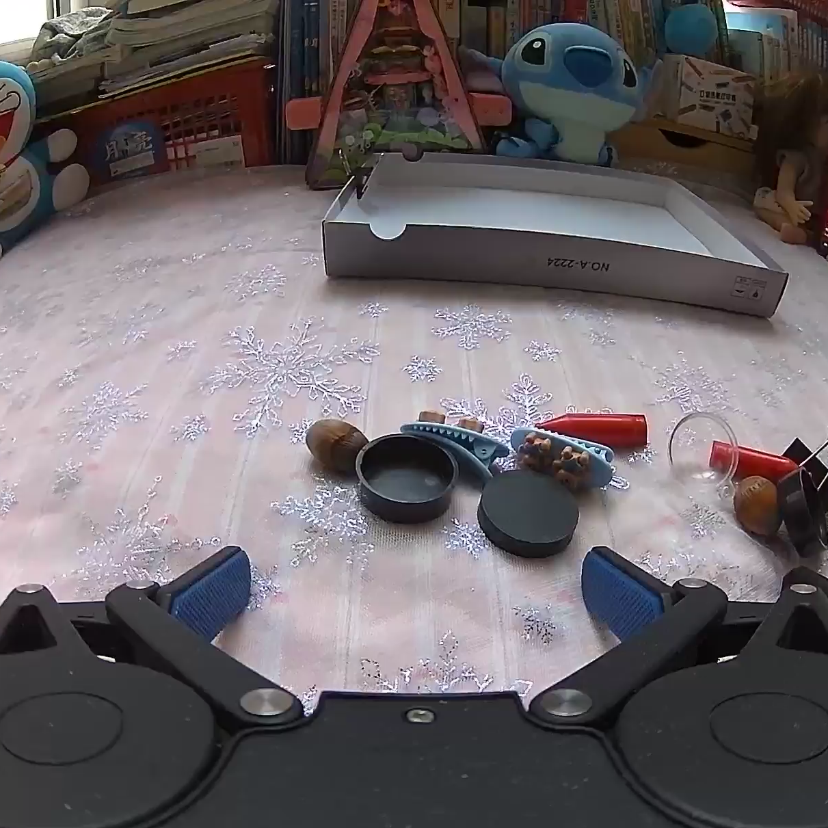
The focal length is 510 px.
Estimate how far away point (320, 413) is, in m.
0.21
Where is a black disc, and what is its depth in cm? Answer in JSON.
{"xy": [526, 513], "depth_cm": 16.1}
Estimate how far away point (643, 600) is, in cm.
10.2
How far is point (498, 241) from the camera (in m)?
0.27
